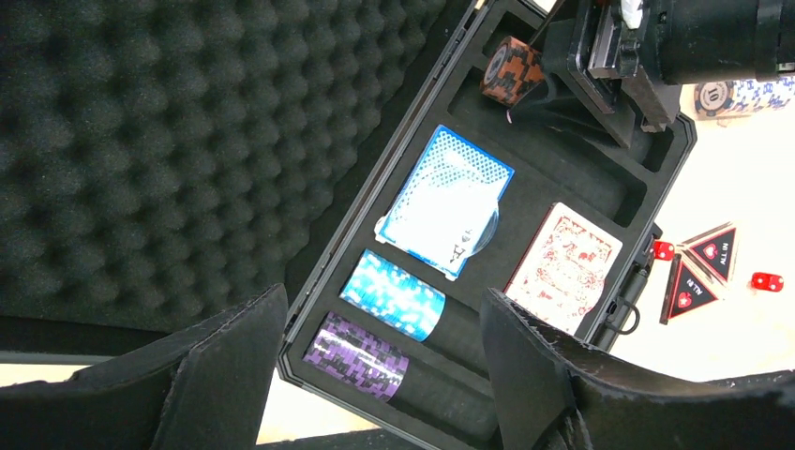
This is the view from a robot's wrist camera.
Depth estimate for the red die seen at (x=766, y=281), please. Answer: 0.398 meters
What's the left-right separation from the fingertips to the case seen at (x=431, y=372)? Answer: right by 0.030 meters
Please say if the red die seen at (x=766, y=281) is on the left or right of the tool. Answer: right
Where along the depth axis is the case, counting from the camera? Answer: 0.318 meters
